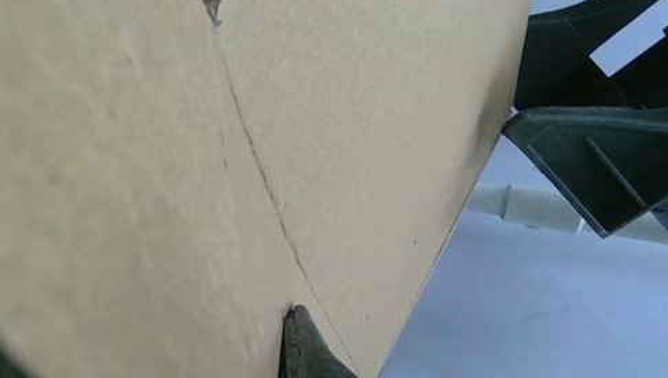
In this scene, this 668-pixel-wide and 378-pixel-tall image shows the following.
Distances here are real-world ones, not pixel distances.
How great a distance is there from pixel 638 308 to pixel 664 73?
0.55m

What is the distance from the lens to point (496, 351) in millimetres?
836

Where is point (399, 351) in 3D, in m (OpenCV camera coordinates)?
(0.095, 0.240, 0.870)

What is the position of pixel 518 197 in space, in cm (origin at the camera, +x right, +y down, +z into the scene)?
(15.6, 0.8, 51.9)

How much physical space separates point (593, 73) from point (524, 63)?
0.04 metres

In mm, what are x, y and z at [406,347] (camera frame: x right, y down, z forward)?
(105, 233, 867)

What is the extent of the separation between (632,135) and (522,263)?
0.57 m

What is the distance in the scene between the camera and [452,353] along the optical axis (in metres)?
0.85

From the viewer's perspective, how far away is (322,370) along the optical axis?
94 millimetres

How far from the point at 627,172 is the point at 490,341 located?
0.59 metres

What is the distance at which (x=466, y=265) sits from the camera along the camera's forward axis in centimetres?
84.8

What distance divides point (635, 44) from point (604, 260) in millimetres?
281

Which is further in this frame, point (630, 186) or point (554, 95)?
point (554, 95)

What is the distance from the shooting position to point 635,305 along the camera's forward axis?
79.6 centimetres

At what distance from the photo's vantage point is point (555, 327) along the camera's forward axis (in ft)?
2.68

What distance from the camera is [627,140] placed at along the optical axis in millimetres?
289

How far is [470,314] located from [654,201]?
1.891 feet

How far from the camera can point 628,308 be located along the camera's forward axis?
797 mm

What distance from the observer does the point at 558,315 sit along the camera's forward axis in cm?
81.8
